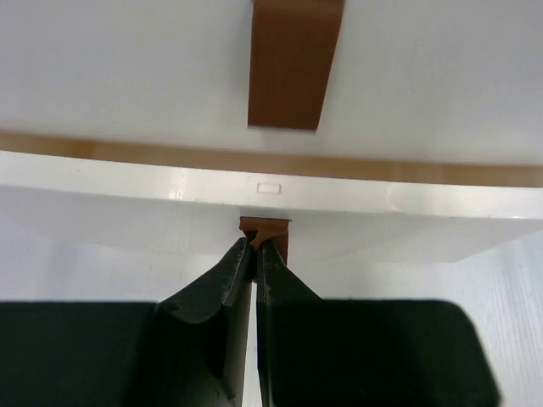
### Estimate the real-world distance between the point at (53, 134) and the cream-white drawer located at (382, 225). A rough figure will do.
14 cm or so.

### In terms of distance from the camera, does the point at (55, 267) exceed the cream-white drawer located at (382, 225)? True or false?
true

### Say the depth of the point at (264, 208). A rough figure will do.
Looks like 12 cm.

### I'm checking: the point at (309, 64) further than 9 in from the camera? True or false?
false

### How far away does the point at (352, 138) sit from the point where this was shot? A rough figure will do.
Around 13 cm.

